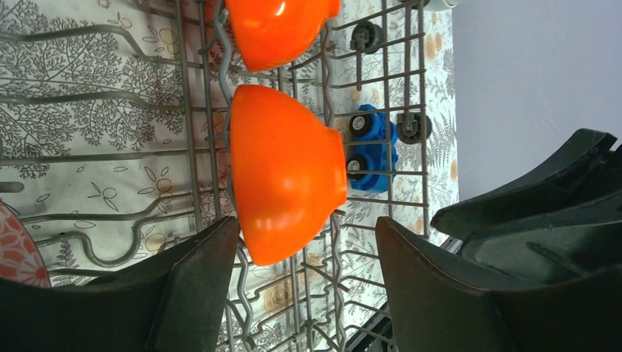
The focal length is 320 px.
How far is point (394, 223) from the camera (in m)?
0.131
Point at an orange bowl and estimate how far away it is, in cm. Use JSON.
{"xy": [288, 158], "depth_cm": 16.3}
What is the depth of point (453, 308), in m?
0.069
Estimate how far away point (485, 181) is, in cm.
67.5
